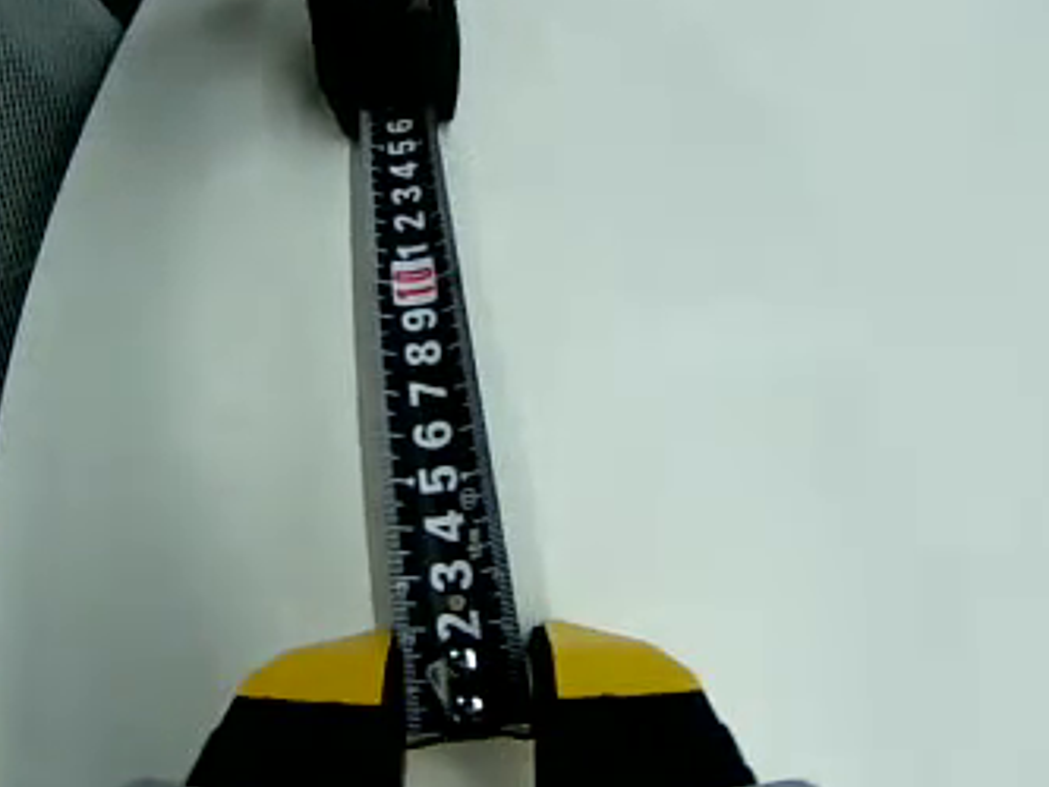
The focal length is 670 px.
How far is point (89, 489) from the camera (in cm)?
14.6
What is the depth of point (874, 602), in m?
0.123
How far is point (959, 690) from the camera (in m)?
0.107
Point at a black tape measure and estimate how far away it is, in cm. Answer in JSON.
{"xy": [458, 634], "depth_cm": 11.1}
